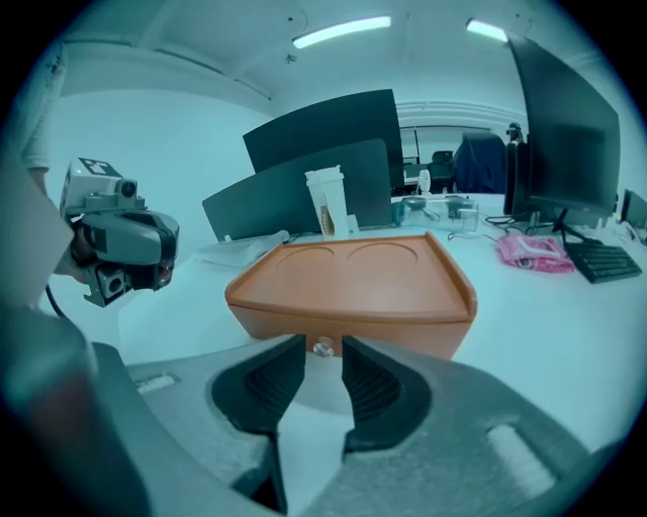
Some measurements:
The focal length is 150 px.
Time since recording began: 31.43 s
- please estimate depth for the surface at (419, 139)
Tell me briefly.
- Somewhere near 252.2 cm.
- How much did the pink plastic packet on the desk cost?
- I can't tell from the photo.
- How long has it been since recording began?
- 31.43 s
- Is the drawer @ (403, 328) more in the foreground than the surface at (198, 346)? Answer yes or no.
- Yes
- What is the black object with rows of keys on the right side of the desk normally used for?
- Typing on a computer.
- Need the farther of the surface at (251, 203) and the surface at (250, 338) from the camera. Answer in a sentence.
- My answer is the surface at (251, 203).
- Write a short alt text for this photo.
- A gripper's dark fingers point at an orange-brown box on a white desk, with monitors behind it.
